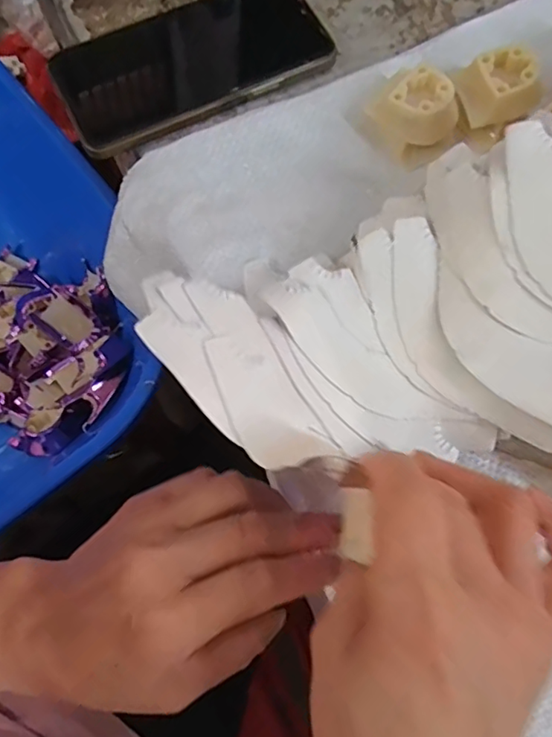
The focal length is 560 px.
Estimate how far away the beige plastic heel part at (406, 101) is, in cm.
31.7
